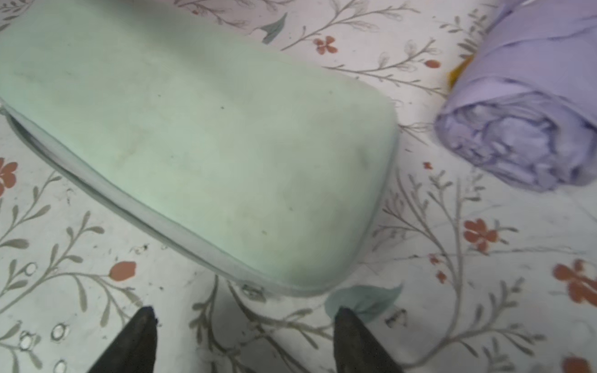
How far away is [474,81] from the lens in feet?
0.421

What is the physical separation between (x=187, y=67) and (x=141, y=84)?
0.020m

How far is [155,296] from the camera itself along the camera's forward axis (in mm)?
121

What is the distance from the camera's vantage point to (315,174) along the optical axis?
11.2 cm

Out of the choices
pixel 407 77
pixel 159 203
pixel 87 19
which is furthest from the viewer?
pixel 407 77

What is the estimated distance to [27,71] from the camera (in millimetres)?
103

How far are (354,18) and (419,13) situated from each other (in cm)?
3.9

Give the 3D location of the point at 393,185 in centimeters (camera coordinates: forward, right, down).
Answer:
(14.9, 4.1, -0.1)

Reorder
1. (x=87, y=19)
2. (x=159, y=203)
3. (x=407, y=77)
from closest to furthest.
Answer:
1. (x=159, y=203)
2. (x=87, y=19)
3. (x=407, y=77)

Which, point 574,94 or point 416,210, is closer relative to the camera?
point 574,94

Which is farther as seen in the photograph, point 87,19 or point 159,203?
point 87,19

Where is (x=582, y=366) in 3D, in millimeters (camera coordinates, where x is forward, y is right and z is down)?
(132, 96, 57)

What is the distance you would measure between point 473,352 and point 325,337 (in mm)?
52

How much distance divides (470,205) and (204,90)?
4.85 inches

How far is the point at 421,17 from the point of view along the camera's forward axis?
0.191m

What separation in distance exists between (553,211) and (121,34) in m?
0.200

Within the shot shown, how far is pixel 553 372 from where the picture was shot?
130 mm

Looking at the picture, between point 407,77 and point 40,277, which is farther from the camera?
point 407,77

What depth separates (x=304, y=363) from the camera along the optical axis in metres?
0.120

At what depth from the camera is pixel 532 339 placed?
0.133 meters

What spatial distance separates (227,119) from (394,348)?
0.100 m

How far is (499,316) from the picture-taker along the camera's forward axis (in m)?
0.135

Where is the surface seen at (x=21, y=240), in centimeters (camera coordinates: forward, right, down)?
(12.0, -12.5, 2.4)
